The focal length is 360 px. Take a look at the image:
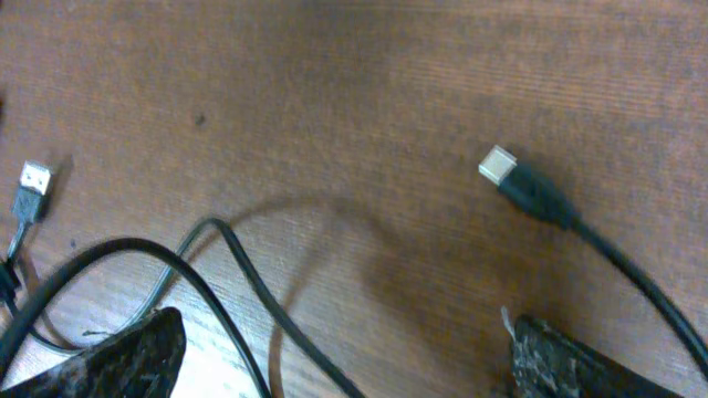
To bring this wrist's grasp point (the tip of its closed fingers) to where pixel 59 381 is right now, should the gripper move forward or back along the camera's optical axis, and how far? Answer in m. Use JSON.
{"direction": "back", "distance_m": 0.037}

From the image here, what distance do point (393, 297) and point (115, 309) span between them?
131 mm

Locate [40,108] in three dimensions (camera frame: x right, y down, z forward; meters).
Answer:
(-0.181, -0.052, 0.207)

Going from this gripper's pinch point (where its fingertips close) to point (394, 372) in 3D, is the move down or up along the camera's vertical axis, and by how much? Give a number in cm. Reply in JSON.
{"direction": "down", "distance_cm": 2.0}

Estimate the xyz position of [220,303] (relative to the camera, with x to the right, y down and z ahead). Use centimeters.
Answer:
(-5.1, 4.1, 14.0)

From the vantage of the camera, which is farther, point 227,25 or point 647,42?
point 227,25

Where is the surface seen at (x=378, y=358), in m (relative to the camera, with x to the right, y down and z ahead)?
(0.009, 0.051, 0.114)

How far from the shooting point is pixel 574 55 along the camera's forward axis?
0.342ft

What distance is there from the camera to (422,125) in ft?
0.39

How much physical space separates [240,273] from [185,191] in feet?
0.15

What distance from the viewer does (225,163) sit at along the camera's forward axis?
148 millimetres

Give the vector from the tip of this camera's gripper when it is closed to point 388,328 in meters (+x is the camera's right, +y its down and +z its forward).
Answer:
(0.012, 0.007, 0.019)

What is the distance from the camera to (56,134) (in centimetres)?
19.7

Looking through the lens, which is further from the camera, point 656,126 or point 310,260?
point 310,260

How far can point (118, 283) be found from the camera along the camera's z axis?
16.4cm

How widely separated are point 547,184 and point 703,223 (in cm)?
3.6

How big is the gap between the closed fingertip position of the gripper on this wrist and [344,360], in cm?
3.0

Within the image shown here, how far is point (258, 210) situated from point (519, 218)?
0.09 metres

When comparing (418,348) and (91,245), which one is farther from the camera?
(91,245)

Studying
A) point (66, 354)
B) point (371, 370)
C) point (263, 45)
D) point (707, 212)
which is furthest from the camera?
point (66, 354)

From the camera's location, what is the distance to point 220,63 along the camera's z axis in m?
0.16

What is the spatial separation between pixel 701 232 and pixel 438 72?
0.08 metres

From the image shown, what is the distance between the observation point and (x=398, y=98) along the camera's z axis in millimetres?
123

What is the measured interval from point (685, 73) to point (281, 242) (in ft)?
0.43

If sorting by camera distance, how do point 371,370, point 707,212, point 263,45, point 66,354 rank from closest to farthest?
point 707,212
point 371,370
point 263,45
point 66,354

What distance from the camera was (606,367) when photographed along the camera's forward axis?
0.212ft

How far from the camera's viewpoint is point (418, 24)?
124 mm
